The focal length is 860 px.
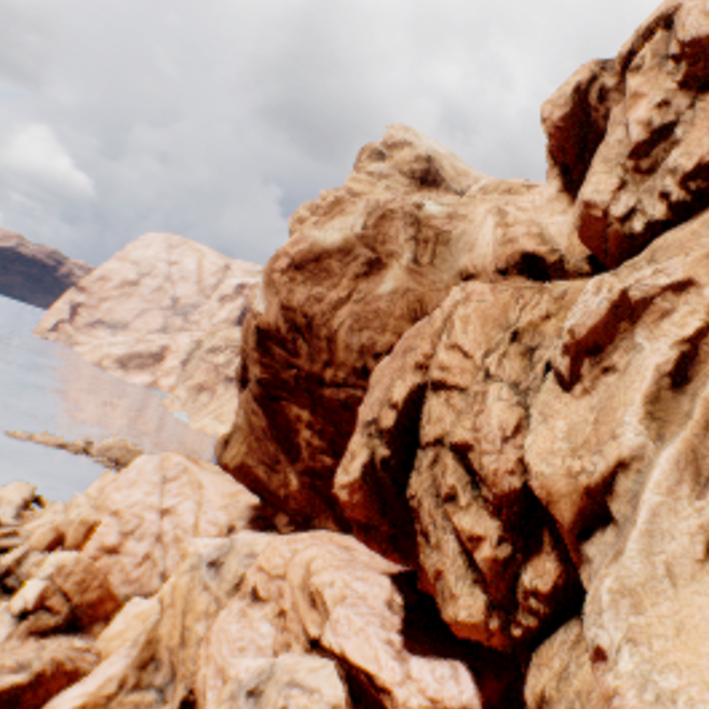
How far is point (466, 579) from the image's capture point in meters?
19.9

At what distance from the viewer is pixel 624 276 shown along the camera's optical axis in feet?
56.4

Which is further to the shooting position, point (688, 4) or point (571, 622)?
point (688, 4)

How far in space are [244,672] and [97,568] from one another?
15.4m

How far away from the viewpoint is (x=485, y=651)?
80.3 ft

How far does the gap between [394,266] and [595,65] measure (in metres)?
10.4

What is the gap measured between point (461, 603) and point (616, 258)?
9999mm

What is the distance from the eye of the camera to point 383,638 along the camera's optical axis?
24854 millimetres

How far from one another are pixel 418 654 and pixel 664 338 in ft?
40.4

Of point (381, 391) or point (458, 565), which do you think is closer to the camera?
point (458, 565)

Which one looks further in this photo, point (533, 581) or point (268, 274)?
point (268, 274)

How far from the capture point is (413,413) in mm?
22621

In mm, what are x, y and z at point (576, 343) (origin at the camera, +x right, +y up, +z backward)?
(4713, 239, -17459)

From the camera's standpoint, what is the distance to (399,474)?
2327 cm

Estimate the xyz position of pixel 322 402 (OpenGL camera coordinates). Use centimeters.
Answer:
(-102, -184, -3533)

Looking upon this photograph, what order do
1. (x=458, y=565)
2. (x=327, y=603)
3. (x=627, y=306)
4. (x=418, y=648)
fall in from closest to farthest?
(x=627, y=306)
(x=458, y=565)
(x=418, y=648)
(x=327, y=603)

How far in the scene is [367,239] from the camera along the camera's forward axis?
110 ft

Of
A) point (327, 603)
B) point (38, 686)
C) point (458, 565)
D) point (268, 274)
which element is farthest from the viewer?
point (38, 686)

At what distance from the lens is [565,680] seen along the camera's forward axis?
1777cm

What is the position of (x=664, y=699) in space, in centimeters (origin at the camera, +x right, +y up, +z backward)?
(437, -481, -1170)

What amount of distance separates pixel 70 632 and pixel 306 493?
13236 millimetres

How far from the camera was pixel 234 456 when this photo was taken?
40.8 meters

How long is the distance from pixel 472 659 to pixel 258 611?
10945 mm
